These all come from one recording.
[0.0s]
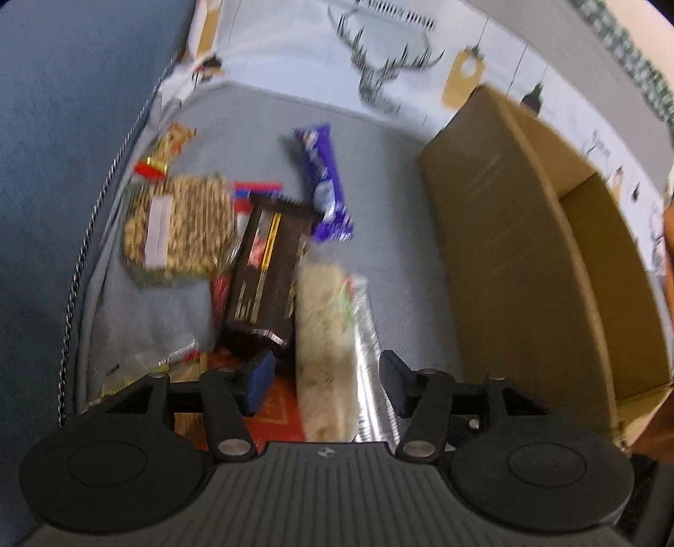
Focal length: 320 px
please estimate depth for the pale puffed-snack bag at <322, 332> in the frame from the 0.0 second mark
6 inches

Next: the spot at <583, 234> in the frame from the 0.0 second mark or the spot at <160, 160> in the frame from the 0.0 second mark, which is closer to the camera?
The spot at <160, 160> in the frame from the 0.0 second mark

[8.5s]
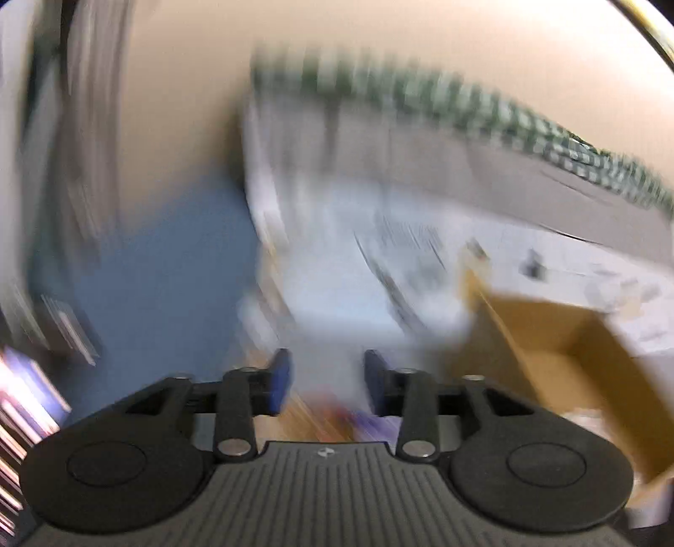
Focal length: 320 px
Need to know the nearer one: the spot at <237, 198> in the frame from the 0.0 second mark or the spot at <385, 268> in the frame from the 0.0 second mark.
The spot at <237, 198> in the frame from the 0.0 second mark

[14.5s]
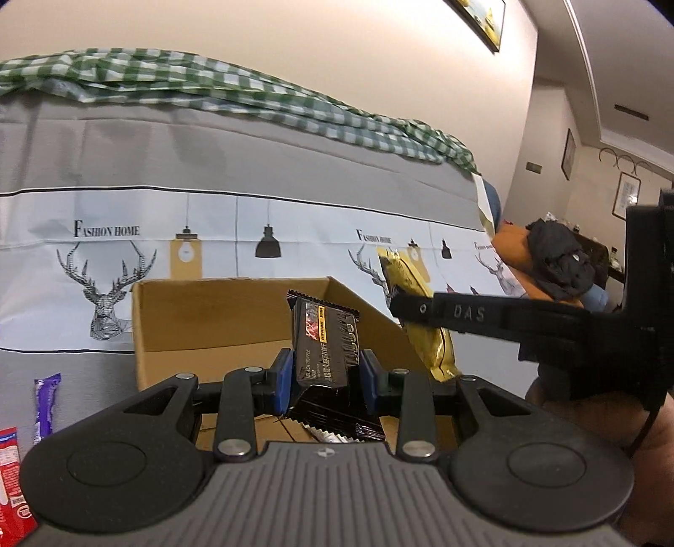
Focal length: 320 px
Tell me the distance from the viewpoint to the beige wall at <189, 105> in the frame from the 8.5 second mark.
26 inches

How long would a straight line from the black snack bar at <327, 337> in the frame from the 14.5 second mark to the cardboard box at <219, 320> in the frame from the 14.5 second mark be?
11 inches

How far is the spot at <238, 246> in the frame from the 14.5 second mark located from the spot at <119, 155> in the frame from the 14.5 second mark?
12 inches

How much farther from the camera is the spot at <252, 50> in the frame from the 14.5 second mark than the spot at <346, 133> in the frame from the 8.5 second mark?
4 inches

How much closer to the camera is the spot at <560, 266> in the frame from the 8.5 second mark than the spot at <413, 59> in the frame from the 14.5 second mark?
13 inches

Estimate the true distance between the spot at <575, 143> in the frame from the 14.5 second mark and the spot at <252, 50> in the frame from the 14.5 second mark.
160 inches

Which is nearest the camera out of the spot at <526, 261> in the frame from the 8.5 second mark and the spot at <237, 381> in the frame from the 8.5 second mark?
The spot at <237, 381> in the frame from the 8.5 second mark

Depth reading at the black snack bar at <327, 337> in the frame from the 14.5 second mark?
6 inches

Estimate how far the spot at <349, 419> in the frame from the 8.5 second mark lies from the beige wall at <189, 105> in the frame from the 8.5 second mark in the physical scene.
31 inches

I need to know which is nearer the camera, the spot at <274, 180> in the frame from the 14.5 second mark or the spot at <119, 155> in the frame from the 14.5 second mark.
The spot at <119, 155> in the frame from the 14.5 second mark

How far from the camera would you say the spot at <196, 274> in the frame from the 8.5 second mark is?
12 inches

